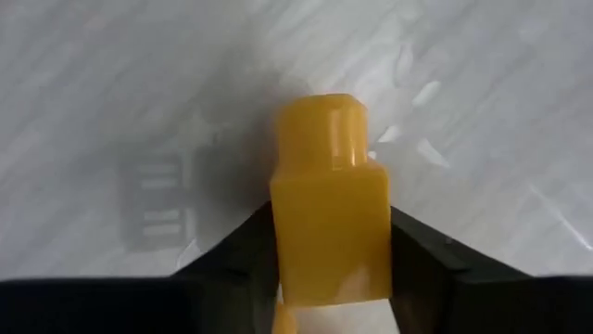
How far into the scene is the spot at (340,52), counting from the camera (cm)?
10.2 centimeters from the camera.
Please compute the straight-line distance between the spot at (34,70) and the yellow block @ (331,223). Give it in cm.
It comes to 10.0 centimeters.
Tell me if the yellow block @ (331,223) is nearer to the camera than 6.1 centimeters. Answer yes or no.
No
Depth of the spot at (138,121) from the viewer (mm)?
Depth: 97 millimeters.
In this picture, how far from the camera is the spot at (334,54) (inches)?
4.0 inches, roughly.
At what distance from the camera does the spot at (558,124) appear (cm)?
It's 11.8 centimeters away.
